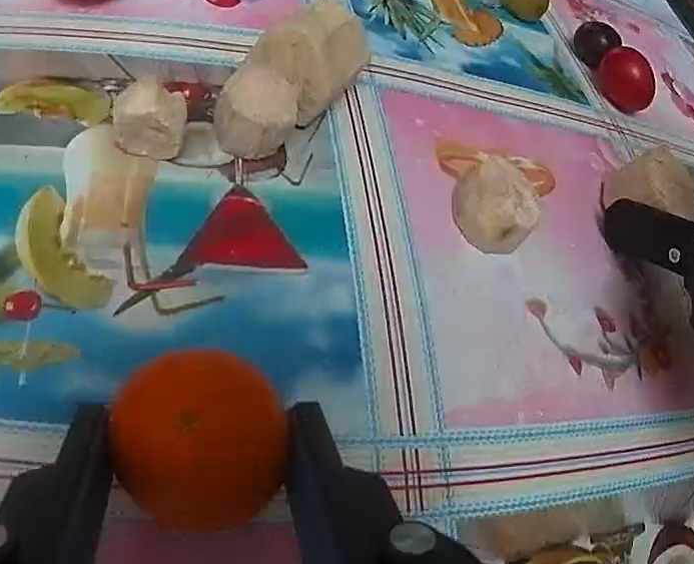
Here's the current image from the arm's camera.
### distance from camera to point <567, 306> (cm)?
~20 centimetres.

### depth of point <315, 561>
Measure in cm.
~8 centimetres.

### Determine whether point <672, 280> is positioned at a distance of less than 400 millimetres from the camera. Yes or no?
Yes.

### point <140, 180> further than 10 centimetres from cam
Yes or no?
Yes.

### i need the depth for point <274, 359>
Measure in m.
~0.15 metres.

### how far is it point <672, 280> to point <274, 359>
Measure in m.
~0.17 metres.

